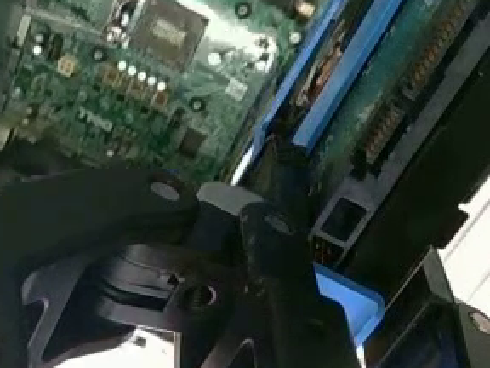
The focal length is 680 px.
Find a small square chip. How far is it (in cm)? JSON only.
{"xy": [169, 29], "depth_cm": 45.1}
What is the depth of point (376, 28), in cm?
14.2
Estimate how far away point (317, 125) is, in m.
0.154
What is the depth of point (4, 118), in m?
0.480
